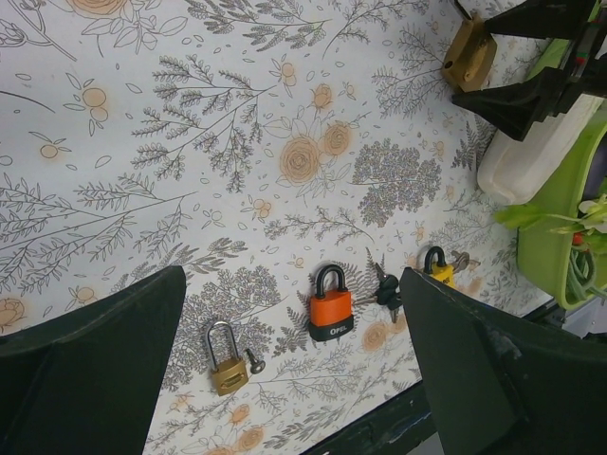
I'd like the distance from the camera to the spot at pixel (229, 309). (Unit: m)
0.320 meters.
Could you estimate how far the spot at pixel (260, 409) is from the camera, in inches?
14.7 inches.
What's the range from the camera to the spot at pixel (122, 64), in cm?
22.9 centimeters.
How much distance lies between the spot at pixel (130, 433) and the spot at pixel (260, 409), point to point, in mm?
297 millimeters.
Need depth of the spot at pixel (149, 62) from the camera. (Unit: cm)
23.6 centimeters.
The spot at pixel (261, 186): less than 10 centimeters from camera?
No.
